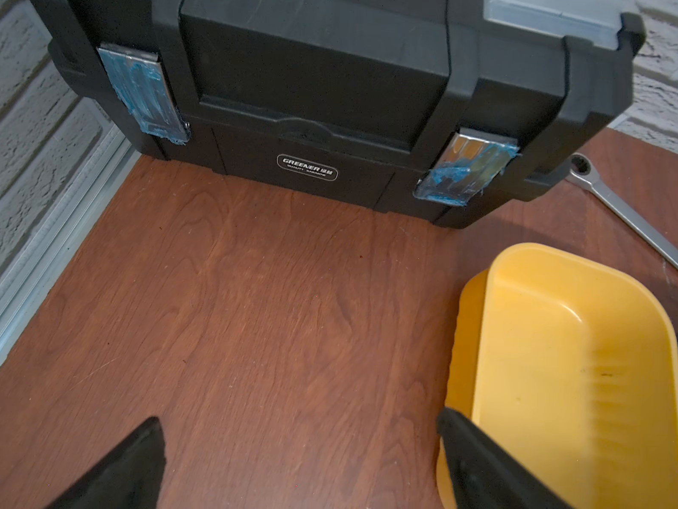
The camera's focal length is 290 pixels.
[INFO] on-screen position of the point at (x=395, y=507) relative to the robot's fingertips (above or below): below
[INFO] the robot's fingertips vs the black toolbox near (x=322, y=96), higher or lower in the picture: lower
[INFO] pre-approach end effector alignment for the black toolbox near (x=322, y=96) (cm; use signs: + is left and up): [-1.0, +9.0]
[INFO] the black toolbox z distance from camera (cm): 20.5
